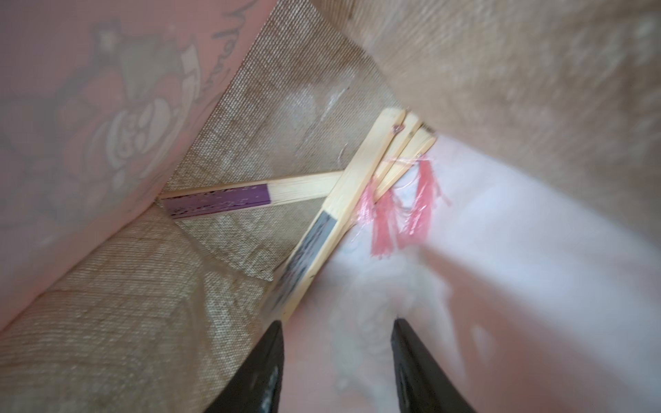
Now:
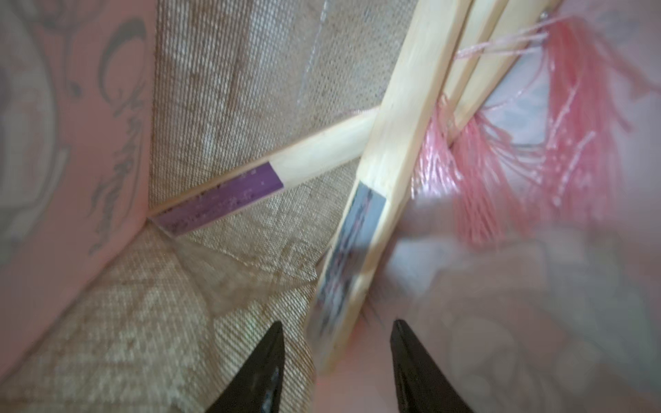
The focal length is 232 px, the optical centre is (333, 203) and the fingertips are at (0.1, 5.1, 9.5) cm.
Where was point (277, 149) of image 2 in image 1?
[274, 178]
